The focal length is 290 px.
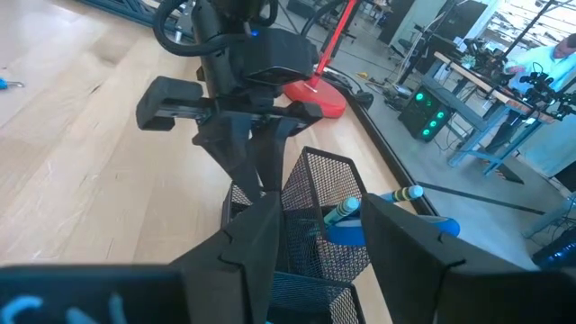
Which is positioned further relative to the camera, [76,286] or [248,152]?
[248,152]

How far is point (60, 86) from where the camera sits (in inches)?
13.70

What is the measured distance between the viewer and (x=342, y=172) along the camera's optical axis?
11.14 inches

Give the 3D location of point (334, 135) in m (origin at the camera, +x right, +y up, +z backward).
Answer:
(0.088, 0.047, -0.559)

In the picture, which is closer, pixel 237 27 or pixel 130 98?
pixel 237 27

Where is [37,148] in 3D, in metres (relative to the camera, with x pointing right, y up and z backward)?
(-0.235, 0.011, -0.271)

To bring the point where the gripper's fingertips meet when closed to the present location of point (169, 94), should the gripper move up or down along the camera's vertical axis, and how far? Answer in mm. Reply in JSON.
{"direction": "up", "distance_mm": 66}

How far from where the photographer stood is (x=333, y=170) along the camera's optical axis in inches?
11.10

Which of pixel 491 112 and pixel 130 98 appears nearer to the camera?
pixel 130 98

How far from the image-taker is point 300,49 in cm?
25.2

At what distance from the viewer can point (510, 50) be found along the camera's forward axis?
3.250 meters

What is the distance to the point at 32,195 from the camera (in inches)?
9.30

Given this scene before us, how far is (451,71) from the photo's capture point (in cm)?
346.8

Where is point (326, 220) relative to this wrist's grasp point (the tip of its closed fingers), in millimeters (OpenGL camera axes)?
(15, -22, -88)

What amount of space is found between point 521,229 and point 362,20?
148.04 inches

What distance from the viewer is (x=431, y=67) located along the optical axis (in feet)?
11.811

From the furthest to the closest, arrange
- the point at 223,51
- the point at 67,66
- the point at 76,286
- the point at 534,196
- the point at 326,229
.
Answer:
the point at 534,196 > the point at 67,66 > the point at 223,51 > the point at 326,229 > the point at 76,286

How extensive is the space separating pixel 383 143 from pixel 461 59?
11.283ft

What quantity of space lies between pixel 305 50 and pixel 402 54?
4886 mm

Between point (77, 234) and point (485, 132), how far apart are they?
3.593 metres

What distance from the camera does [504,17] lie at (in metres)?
3.464

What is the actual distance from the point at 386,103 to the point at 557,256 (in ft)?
8.038

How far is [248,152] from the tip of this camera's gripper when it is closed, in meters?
0.160

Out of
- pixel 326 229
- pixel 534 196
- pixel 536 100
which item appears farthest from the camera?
pixel 534 196

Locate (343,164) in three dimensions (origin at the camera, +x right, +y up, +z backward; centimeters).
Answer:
(5.3, -0.4, -28.3)

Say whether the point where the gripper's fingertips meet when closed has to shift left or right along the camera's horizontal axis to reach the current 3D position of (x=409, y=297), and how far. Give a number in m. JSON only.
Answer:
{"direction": "right", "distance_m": 0.020}

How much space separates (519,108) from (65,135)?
352.2cm
